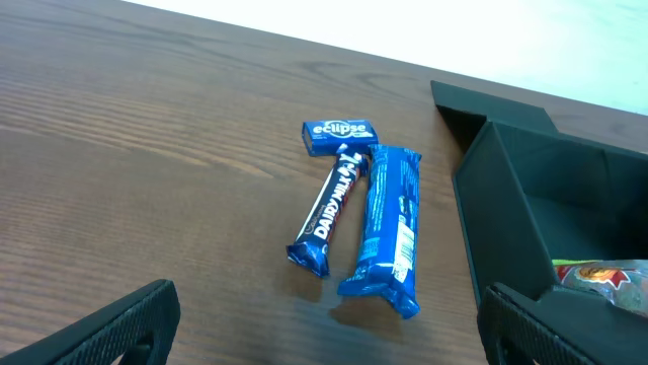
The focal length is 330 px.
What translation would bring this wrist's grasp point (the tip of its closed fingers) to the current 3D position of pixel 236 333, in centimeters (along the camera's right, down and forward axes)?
(-5.8, 6.4, 11.9)

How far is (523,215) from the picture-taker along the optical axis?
0.777 feet

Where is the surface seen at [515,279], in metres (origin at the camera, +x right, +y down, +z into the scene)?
(0.132, 0.067, 0.228)

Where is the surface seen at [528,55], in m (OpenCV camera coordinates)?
(0.354, -0.225, 0.572)

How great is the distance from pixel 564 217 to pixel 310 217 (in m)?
0.291

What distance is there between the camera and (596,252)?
12.93 inches

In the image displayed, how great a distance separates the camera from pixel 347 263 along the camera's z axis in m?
0.269

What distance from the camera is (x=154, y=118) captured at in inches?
13.67

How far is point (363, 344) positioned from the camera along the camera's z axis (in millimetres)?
225

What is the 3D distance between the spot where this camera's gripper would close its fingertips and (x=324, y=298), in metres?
0.156

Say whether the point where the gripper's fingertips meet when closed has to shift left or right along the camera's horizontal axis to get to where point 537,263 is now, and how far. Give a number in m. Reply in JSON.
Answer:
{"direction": "right", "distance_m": 0.138}

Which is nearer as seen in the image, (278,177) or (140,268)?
(140,268)

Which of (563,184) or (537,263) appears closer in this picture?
(537,263)

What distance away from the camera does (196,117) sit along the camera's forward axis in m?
0.362

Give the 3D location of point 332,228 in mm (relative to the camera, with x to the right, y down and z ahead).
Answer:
(5, 35, 256)

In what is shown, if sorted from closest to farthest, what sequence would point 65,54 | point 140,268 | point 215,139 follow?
1. point 140,268
2. point 215,139
3. point 65,54

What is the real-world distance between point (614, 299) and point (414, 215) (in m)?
0.133

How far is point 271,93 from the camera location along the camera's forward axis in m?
0.426

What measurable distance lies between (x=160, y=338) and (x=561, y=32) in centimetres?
69.9

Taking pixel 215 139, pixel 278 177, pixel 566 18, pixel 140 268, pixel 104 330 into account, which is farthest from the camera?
pixel 566 18

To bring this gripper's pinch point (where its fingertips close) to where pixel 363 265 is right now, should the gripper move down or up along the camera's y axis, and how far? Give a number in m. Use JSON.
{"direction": "down", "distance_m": 0.023}

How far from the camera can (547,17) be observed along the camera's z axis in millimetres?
532

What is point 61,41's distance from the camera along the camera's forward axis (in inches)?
16.50

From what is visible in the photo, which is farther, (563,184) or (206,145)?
(563,184)

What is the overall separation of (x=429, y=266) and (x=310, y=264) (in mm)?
110

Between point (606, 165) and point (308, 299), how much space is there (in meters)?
0.331

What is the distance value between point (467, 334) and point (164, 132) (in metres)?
0.330
